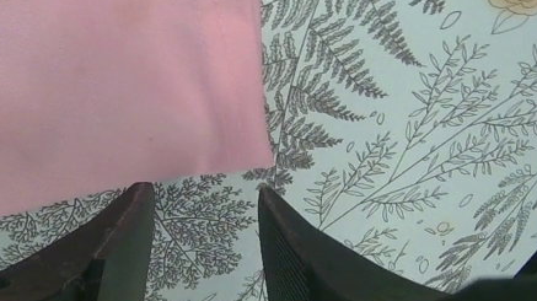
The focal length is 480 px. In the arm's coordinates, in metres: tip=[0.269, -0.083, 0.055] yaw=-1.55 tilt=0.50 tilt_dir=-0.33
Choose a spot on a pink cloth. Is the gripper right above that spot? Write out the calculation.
Pink cloth: at (42, 31)
Going straight down, the gripper lands at: (183, 140)
Gap right in the image ≈ -0.048 m
Gap up in the image ≈ 0.044 m
Image right, in the arm's axes = (cos(yaw), sin(yaw)) = (cos(-1.55), sin(-1.55)) = (0.021, -1.000)
Image up, in the arm's axes = (-sin(yaw), cos(yaw)) = (1.000, 0.021)
Move = gap right × image right + gap up × image up = -0.048 × (0.021, -1.000) + 0.044 × (1.000, 0.021) = (0.043, 0.049) m
New position = tip + move = (0.269, -0.083) + (0.043, 0.049) = (0.312, -0.034) m
Length of the move = √(0.043² + 0.049²) = 0.065 m
Lined up (within 0.02 m)? 0.065 ≥ 0.02, so no
